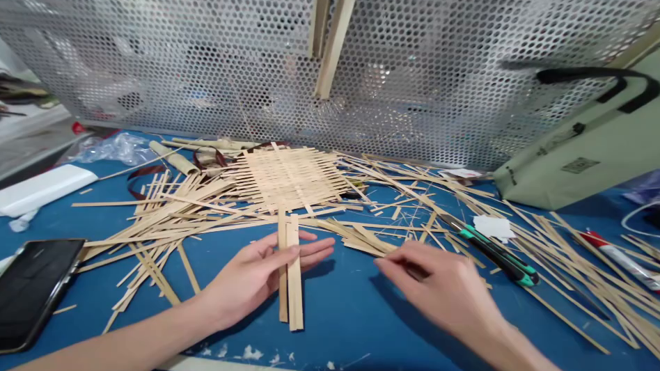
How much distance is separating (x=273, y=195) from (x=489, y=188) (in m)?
0.51

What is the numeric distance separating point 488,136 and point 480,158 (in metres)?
0.07

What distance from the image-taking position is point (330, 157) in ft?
1.63

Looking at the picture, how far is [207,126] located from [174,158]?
16.5 centimetres

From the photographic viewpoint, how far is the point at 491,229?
0.44 meters

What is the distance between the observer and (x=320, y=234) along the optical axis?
1.170ft

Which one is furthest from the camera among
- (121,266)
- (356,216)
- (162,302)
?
(356,216)

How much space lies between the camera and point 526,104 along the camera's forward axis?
1.646 feet

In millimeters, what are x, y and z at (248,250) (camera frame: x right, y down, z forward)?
(-94, 99, 232)

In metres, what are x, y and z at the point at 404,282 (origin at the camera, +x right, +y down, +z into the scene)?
(0.078, 0.138, 0.232)

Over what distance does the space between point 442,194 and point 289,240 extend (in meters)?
0.39

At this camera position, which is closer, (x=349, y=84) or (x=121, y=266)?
(x=121, y=266)

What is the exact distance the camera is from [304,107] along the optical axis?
1.645ft

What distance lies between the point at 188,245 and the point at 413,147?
0.56 meters

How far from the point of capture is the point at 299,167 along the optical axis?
45.8 cm

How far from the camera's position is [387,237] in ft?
1.27

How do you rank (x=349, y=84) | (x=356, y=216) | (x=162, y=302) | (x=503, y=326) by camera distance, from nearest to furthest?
(x=503, y=326) → (x=162, y=302) → (x=356, y=216) → (x=349, y=84)

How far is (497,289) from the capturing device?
1.104ft

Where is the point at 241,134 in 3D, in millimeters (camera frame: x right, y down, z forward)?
(-223, -165, 547)

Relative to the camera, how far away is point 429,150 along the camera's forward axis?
1.957 ft

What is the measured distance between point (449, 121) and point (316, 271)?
48.7 centimetres

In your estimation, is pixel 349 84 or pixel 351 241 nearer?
pixel 351 241

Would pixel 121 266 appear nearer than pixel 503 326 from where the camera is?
No
